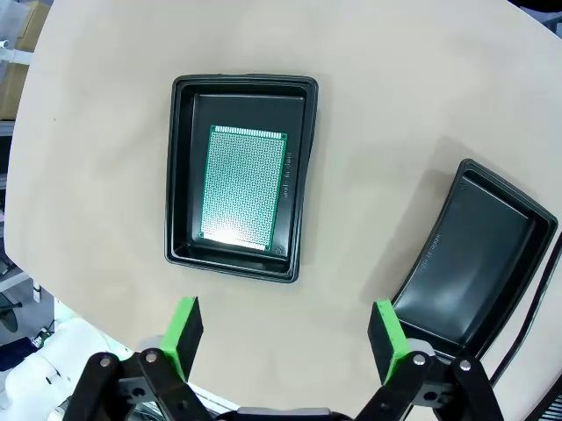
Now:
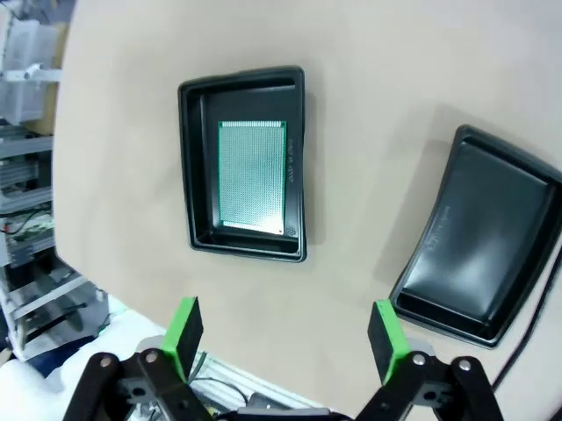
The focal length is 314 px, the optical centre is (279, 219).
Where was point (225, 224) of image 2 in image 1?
[205, 236]
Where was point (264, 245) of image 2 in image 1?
[248, 262]
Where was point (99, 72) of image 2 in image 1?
[79, 53]
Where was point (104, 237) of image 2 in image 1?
[60, 238]
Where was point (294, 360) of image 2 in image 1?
[267, 382]
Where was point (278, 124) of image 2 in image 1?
[278, 135]
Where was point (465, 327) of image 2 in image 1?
[443, 349]
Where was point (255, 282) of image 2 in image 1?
[233, 301]
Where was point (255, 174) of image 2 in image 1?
[245, 186]
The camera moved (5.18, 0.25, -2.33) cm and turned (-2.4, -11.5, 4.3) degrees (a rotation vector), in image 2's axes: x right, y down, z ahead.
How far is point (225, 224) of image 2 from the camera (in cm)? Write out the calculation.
Same point in image 1: (205, 236)
Lens distortion: small
Without the rotation = (205, 236) rotated by (2.4, 11.5, -4.3) degrees = (270, 226)
Disparity in x = 270 - 225 = 45 px
Pixels from centre = 270 - 279 = -9 px
Depth = (focal length * move right - pixels from centre * move ahead) / disparity = (314 * 5.18 - (-9) * (-2.33)) / 45 = (1626.52 - 20.97) / 45 = 1605.55 / 45 = 35.7 cm
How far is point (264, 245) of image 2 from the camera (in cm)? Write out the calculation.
Same point in image 1: (248, 262)
Lens distortion: small
Without the rotation = (248, 262) rotated by (2.4, 11.5, -4.3) degrees = (314, 249)
Disparity in x = 314 - 264 = 50 px
Pixels from centre = 314 - 279 = 35 px
Depth = (focal length * move right - pixels from centre * move ahead) / disparity = (314 * 5.18 - 35 * (-2.33)) / 50 = (1626.52 - (-81.55)) / 50 = 1708.07 / 50 = 34.2 cm
